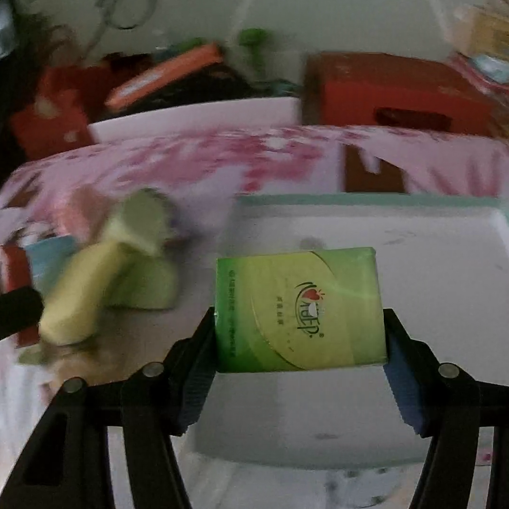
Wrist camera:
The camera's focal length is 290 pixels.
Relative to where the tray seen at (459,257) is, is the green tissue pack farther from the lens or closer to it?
closer
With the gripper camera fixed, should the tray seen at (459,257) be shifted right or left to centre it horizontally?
left
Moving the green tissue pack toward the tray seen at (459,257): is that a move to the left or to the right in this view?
right
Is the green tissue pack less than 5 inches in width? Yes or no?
yes
